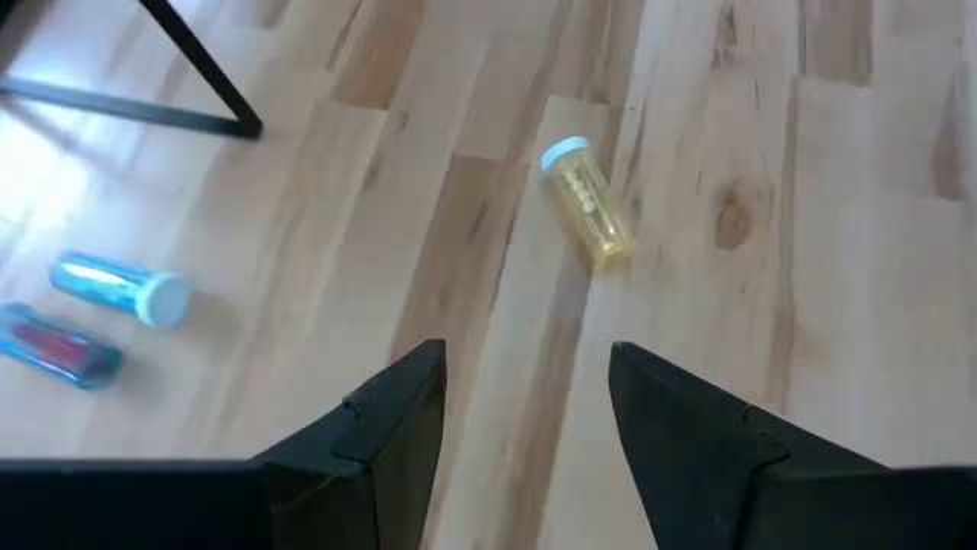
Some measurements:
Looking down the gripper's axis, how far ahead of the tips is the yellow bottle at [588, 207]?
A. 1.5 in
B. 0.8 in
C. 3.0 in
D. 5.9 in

D

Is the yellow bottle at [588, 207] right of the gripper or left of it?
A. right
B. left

A

